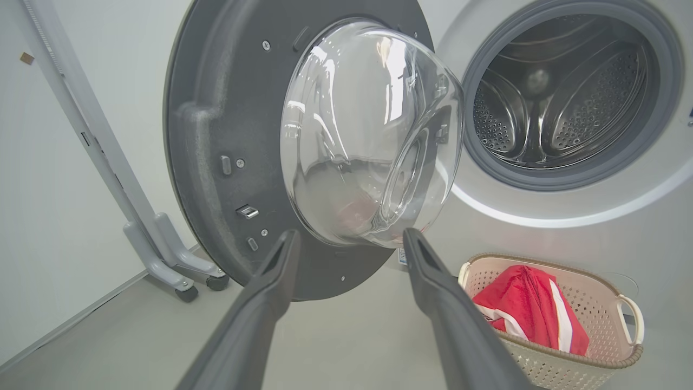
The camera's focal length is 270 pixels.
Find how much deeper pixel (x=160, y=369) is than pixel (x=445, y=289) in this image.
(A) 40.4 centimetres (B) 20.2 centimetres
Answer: (A) 40.4 centimetres
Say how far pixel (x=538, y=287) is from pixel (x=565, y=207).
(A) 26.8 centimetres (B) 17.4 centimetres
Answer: (B) 17.4 centimetres
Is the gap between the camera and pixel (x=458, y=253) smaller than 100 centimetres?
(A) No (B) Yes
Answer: (B) Yes
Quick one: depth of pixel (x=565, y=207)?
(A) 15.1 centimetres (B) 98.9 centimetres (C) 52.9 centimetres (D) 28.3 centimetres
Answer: (C) 52.9 centimetres
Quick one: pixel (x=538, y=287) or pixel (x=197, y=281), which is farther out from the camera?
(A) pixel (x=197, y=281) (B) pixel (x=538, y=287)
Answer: (A) pixel (x=197, y=281)
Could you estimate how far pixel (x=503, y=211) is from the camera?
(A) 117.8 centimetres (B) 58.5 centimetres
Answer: (B) 58.5 centimetres
